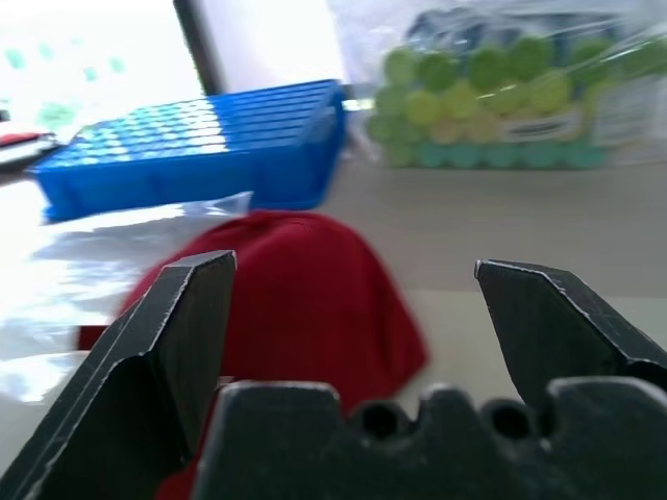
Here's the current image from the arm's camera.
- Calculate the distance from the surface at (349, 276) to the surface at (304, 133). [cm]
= 18.0
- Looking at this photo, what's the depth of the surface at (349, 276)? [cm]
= 19.1
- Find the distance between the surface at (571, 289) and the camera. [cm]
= 7.2
